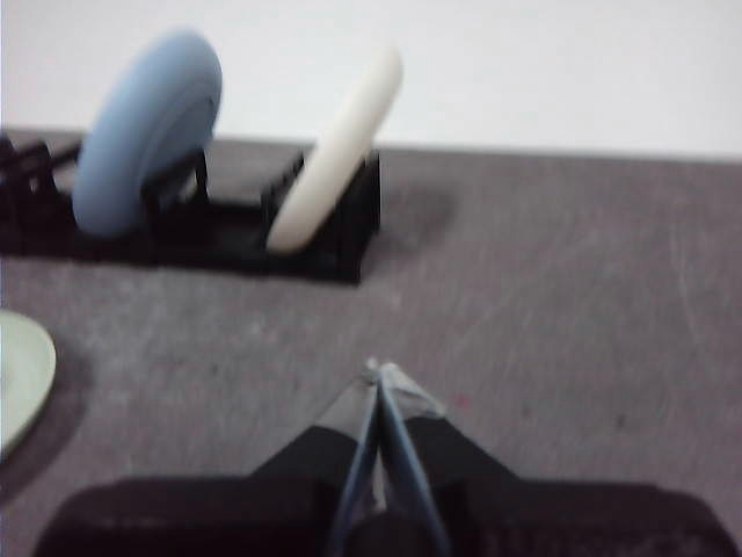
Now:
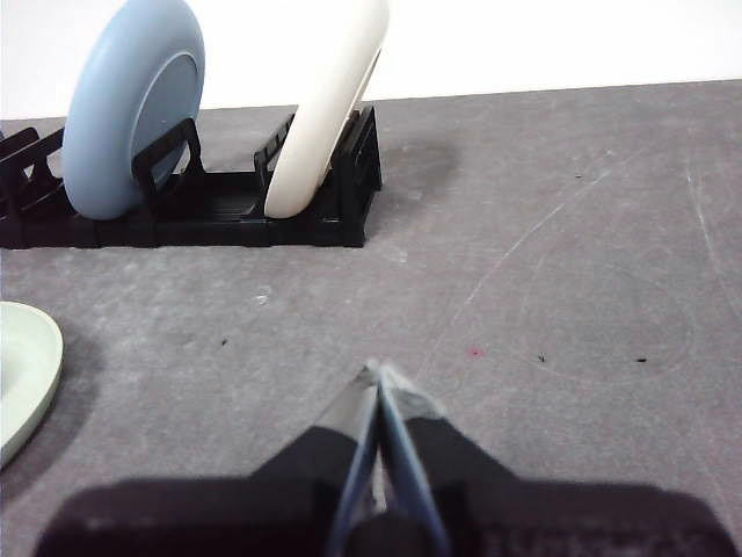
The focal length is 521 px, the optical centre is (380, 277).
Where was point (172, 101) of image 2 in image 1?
[185, 133]
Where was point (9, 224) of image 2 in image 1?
[11, 234]
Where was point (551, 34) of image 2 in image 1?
[550, 100]
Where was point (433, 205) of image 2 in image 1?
[428, 252]
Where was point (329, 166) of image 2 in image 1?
[335, 209]
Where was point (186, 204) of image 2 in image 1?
[187, 230]
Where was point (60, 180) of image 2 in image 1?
[68, 196]
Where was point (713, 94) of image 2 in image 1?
[699, 170]
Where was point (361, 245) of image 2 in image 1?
[356, 284]
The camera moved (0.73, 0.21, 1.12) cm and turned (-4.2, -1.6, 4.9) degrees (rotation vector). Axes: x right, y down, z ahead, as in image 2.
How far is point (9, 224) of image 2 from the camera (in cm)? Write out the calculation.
Match in image 1: (11, 234)
Lens distortion: small
Corrected for the turn = (11, 234) rotated by (4.2, 1.6, -4.9) degrees = (26, 227)
Shift in x = 26 - 9 = 17 px
Pixels from centre = 26 - 380 = -354 px
Depth = (focal length * move right - pixels from centre * move ahead) / shift = (521 * 0.73 - (-354) * 1.12) / 17 = (380.33 - (-396.48)) / 17 = 776.81 / 17 = 45.7 cm
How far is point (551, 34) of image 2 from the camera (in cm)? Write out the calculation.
Match in image 1: (550, 100)
Lens distortion: small
Corrected for the turn = (550, 100) rotated by (4.2, 1.6, -4.9) degrees = (553, 39)
Shift in y = 39 - 34 = 5 px, too small to triangulate
Depth: about 68.7 cm
